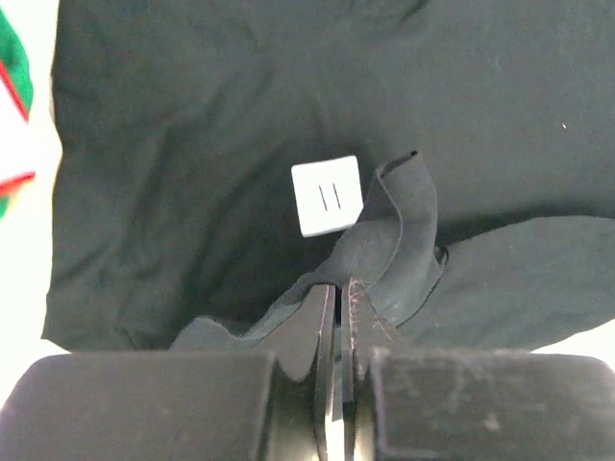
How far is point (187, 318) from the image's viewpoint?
11.48 inches

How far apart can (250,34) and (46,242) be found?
17.9 centimetres

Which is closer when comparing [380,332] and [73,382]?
[73,382]

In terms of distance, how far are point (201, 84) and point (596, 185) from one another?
0.363 m

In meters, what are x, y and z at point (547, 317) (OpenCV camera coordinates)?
(0.234, 0.085, 0.384)

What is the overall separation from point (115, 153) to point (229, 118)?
0.072 meters

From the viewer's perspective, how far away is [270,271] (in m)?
0.302

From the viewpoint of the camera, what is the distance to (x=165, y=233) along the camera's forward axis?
0.278 m

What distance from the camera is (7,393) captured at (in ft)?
0.894

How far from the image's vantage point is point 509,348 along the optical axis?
0.379 m

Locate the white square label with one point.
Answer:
(327, 195)

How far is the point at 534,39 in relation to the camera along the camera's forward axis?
327 mm

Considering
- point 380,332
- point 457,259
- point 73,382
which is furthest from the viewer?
point 457,259

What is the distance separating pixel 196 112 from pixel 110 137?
5.3 cm

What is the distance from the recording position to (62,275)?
0.876ft

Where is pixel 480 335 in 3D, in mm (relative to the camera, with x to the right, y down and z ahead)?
(159, 96, 366)

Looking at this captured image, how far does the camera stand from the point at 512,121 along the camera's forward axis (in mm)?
335
